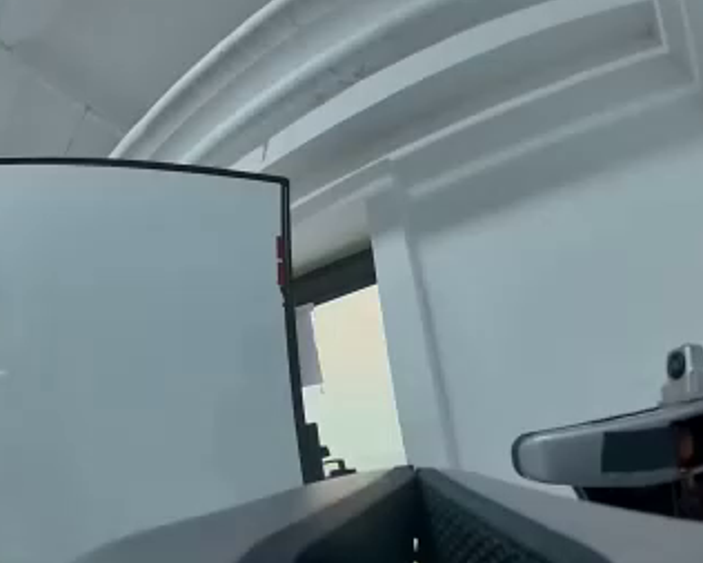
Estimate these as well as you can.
[request] Tell me how far into the scene the surface at (552, 168) sits, measured from the camera. No need to be exact. Tell me briefly.
[reply] About 0.77 m from the camera.
[request] What's the camera depth reading for the surface at (650, 194)? No need to be exact. Tell me briefly.
[reply] The surface at (650, 194) sits about 0.61 m away.
[request] Need depth of the surface at (479, 252) from the camera. No need to be exact. Tell me briefly.
[reply] The depth is 0.83 m.
[request] Depth to the surface at (365, 228), please. No need to be exact. Tell me briefly.
[reply] Approximately 1.21 m.
[request] What depth does the camera see the surface at (334, 208) at? No need to be exact. Tell me briefly.
[reply] The surface at (334, 208) sits about 1.10 m away.
[request] Estimate the distance between the camera and the surface at (134, 526). No need to be exact. Tell me briefly.
[reply] 0.45 m.
[request] Roughly how far is the surface at (479, 252) from the surface at (650, 194) in the actual scene? No need to be exact. Tell me briefly.
[reply] It's about 0.46 m.
[request] How far into the scene is the surface at (190, 221), counting from the camera? No need to be exact. Tell me briefly.
[reply] Somewhere near 0.70 m.
